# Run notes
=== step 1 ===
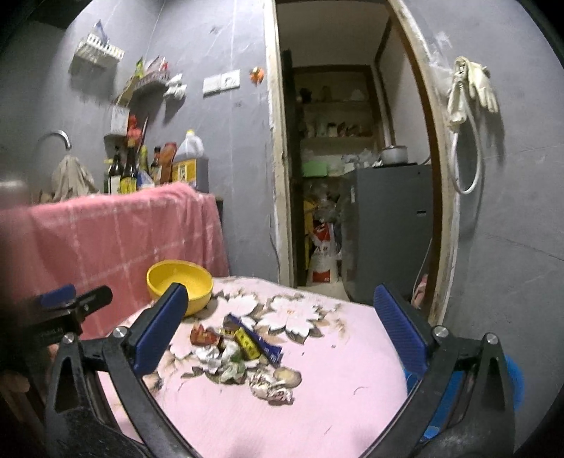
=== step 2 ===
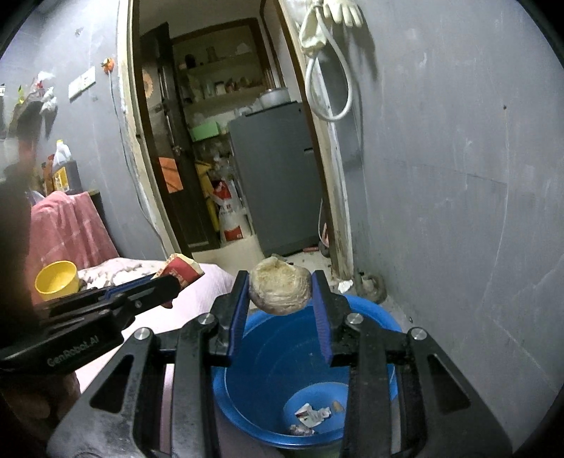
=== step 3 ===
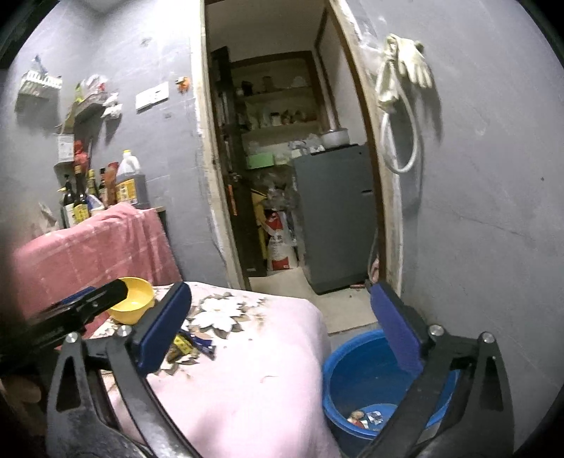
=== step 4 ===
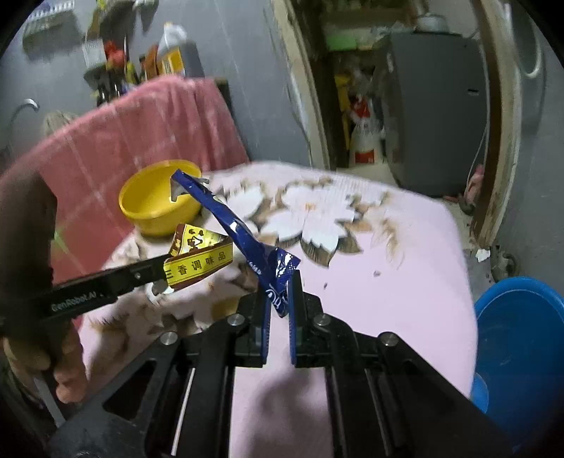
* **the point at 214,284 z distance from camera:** 9 inches
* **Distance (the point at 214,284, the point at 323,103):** 27 inches
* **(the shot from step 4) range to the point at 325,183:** 11 inches
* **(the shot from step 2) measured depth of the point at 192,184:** 59 inches
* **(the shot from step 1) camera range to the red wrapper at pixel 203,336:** 12 inches
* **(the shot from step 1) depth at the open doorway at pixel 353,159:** 79 inches
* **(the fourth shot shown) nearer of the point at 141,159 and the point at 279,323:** the point at 279,323
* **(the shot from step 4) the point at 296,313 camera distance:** 3 inches
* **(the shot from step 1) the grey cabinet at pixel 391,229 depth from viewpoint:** 43 inches
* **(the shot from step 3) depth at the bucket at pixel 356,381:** 15 inches
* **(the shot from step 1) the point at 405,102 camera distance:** 48 inches
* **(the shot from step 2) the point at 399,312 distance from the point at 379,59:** 35 inches
